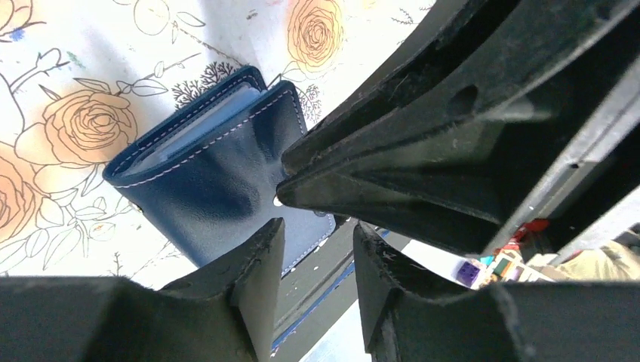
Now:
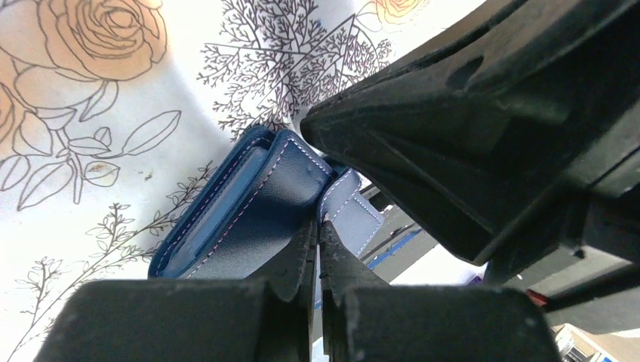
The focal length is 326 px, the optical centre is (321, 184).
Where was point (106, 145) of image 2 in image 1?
[103, 210]
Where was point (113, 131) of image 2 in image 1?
[107, 197]
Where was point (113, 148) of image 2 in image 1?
[108, 210]
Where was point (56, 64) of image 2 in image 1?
[61, 161]
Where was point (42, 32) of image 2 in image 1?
[49, 142]
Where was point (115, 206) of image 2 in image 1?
[116, 254]
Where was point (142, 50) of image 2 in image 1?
[119, 137]
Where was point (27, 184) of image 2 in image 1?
[48, 250]
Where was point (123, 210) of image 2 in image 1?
[122, 257]
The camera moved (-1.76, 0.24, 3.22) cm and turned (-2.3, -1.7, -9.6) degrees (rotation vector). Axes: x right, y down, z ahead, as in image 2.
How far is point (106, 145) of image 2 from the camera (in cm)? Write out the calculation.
In image 1: (103, 210)
Lens distortion: small
With the camera's turn undone = (103, 210) rotated by (2.3, 1.7, 9.6) degrees = (117, 161)
Disparity in y = 161 − 145 = 16 px
Pixels from centre = 161 − 184 = -23 px
Depth = (focal length × move down − pixels from centre × move ahead) ÷ disparity = (326 × 0.24 − (-23) × 3.22) ÷ 16 = (78.24 − (-74.06)) ÷ 16 = 152.3 ÷ 16 = 9.5 cm
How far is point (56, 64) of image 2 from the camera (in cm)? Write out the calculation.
In image 1: (61, 161)
Lens distortion: small
With the camera's turn undone = (61, 161) rotated by (2.3, 1.7, 9.6) degrees = (83, 107)
Disparity in y = 107 − 64 = 43 px
Pixels from centre = 107 − 184 = -77 px
Depth = (focal length × move down − pixels from centre × move ahead) ÷ disparity = (326 × 0.24 − (-77) × 3.22) ÷ 43 = (78.24 − (-247.94)) ÷ 43 = 326.18 ÷ 43 = 7.6 cm
